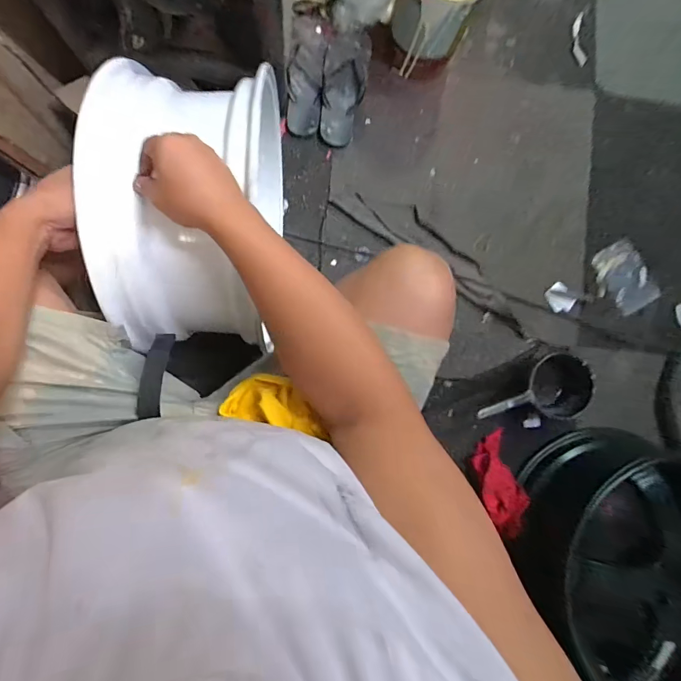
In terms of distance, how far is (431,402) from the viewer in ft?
3.077

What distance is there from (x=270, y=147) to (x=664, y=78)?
1021 mm

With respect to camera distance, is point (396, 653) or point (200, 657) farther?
point (396, 653)

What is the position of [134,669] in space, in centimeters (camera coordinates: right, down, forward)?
(-8.3, 13.1, 16.2)

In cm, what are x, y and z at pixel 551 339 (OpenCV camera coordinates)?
(53.9, -0.7, 105.8)

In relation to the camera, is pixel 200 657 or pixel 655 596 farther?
pixel 655 596

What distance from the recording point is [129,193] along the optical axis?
438 mm

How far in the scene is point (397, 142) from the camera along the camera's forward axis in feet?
2.969

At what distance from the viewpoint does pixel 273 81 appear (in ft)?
1.943

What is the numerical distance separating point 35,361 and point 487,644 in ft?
1.570

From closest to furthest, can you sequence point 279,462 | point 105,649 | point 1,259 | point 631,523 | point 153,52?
point 105,649
point 279,462
point 1,259
point 153,52
point 631,523

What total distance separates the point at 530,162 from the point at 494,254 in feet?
0.834

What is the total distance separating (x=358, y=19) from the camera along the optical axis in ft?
2.855

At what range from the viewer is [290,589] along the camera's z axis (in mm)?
213

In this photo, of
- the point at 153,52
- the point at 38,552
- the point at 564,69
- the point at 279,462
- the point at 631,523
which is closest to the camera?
the point at 38,552

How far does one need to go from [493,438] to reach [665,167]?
74.3 centimetres

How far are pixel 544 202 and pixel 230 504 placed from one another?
1004mm

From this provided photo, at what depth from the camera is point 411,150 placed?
0.905 metres

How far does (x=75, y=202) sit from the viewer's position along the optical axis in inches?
16.34

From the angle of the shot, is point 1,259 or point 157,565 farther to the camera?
point 1,259

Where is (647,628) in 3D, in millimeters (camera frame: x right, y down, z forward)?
(530, 498, 751)

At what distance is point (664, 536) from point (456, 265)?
63.1 cm

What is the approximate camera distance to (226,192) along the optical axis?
1.234 feet
